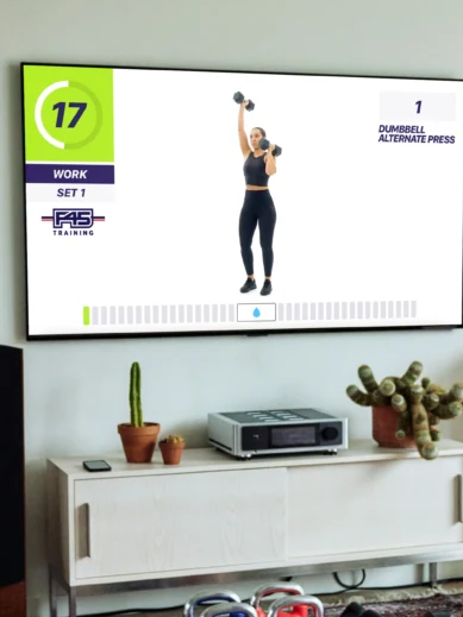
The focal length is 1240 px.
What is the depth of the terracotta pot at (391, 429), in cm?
438.3
